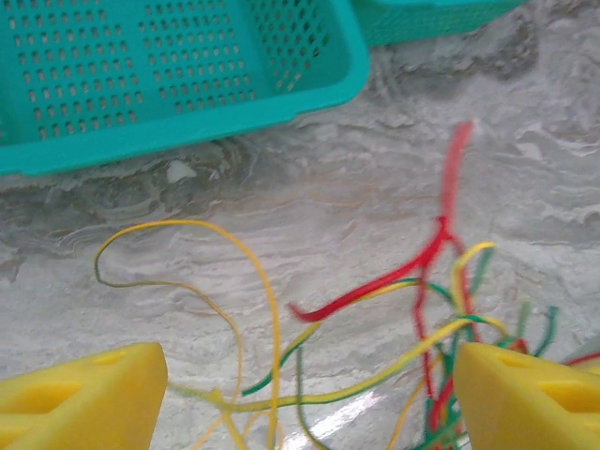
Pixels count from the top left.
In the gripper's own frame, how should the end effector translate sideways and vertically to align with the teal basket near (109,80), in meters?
Move the gripper 0.159 meters left and 0.051 meters up.
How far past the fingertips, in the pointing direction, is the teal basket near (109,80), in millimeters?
It's 240 millimeters.
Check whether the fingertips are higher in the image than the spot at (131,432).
Yes.
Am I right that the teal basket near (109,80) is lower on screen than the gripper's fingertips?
No.
